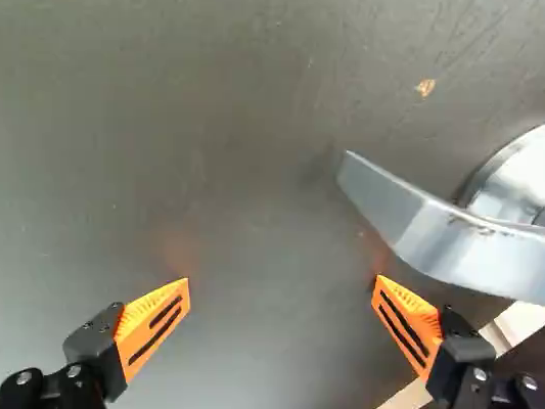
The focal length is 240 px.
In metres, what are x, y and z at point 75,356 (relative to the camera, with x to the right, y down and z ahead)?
(-0.083, 0.064, 0.095)

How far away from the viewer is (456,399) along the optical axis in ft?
0.276

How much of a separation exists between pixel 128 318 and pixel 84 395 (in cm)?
4.0

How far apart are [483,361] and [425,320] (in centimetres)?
2.9

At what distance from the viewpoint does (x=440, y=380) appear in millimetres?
102

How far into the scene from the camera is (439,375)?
103 millimetres

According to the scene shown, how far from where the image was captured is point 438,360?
0.105 metres

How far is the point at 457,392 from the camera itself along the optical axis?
0.283 ft

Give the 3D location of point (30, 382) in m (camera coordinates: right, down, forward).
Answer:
(-0.097, 0.071, 0.088)

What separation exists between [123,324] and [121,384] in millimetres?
27

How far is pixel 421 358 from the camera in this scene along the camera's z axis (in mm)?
115

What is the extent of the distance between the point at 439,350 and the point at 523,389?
0.100 ft

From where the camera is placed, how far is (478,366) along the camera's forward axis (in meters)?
0.100

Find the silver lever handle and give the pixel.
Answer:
(469, 237)

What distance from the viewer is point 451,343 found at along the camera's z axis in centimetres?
10.3
